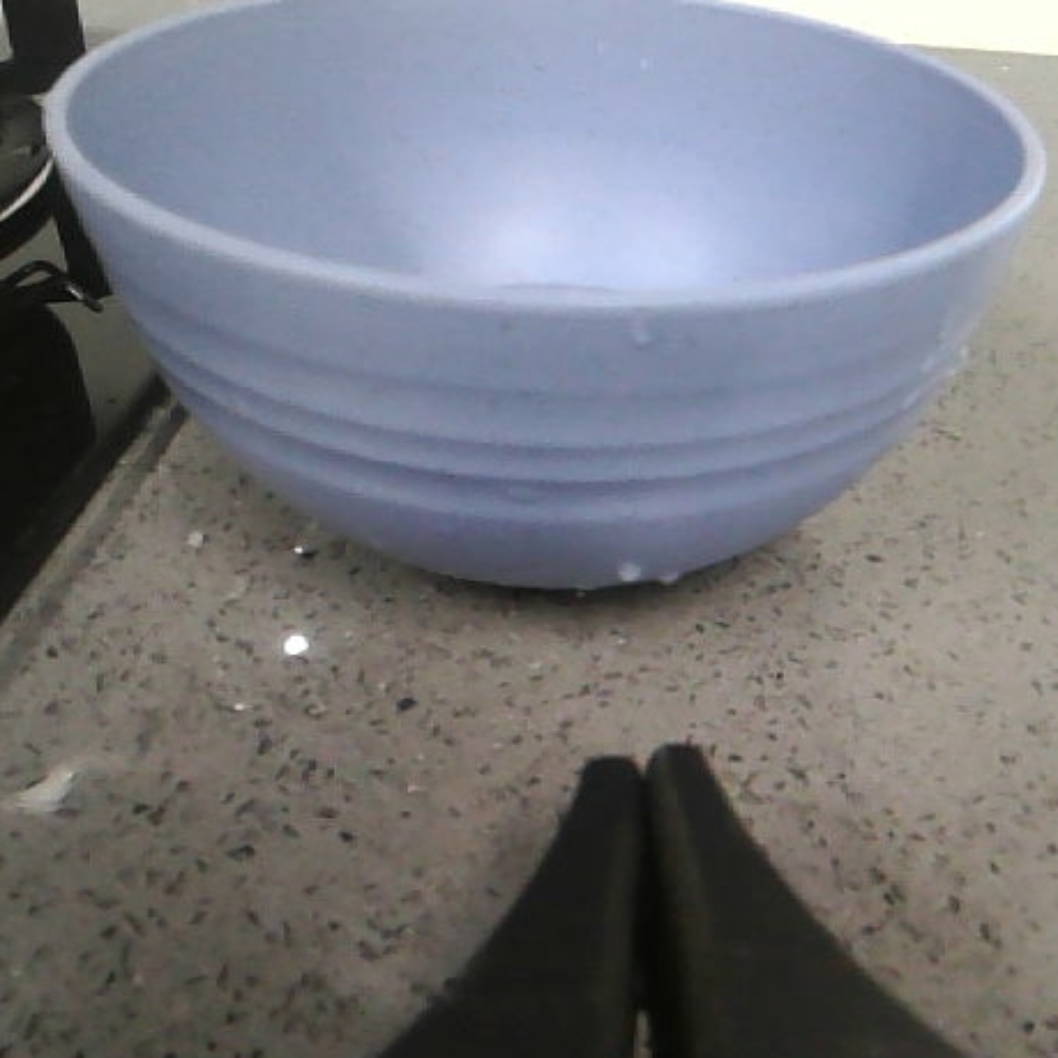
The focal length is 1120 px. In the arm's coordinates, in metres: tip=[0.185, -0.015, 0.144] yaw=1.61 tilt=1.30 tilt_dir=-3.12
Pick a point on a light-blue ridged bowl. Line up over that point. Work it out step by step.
Light-blue ridged bowl: at (549, 300)
Where the gripper would land: (643, 1015)
Error right in the picture ≈ -0.013 m
Error up in the picture ≈ 0.035 m
Picture right, in the arm's axes = (cos(yaw), sin(yaw)) = (cos(1.61), sin(1.61)) = (-0.039, 0.999)
Picture up, in the arm's axes = (-sin(yaw), cos(yaw)) = (-0.999, -0.039)
Move = error right * picture right + error up * picture up = -0.013 * (-0.039, 0.999) + 0.035 * (-0.999, -0.039) = (-0.034, -0.014) m
Target = tip + move = (0.185, -0.015) + (-0.034, -0.014) = (0.151, -0.029) m
Distance to move = sqrt((-0.034)^2 + (-0.014)^2) = 0.037 m
Lined up before the move (within 0.02 m)? 0.037 >= 0.02, so no
